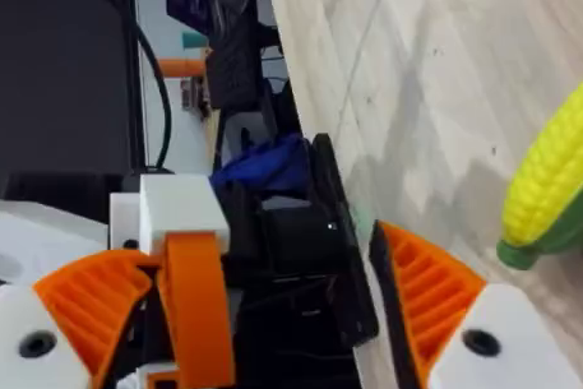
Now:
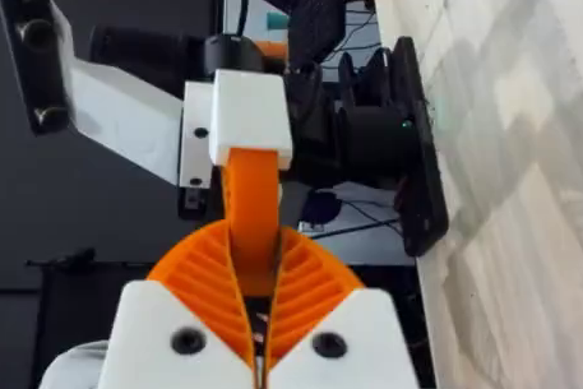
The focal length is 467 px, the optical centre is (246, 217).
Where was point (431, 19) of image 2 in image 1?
[342, 122]
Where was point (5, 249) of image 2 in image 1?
out of view
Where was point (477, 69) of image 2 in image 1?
[392, 196]
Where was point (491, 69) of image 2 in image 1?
[404, 203]
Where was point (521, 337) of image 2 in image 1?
out of view
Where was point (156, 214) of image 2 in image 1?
hidden
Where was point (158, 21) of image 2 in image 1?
[69, 41]
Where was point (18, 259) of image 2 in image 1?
out of view
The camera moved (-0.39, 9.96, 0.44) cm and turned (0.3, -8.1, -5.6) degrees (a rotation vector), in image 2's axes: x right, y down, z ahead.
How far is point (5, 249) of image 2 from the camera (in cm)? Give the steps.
Match in image 1: out of view, so can't triangulate
Depth by eye ≈ 232.2 cm
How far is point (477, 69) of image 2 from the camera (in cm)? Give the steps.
Match in image 1: (392, 196)
Lens distortion: small
With the camera's turn undone = (392, 196) rotated by (-0.3, 8.1, 5.6) degrees = (470, 216)
Disparity in y = 216 − 69 = 147 px
Pixels from centre = 216 − 217 = -1 px
Depth = (focal length × move down − pixels from centre × move ahead) ÷ disparity = (467 × 9.96 − (-1) × 0.44) ÷ 147 = (4651.32 − (-0.44)) ÷ 147 = 4651.76 ÷ 147 = 31.6 cm
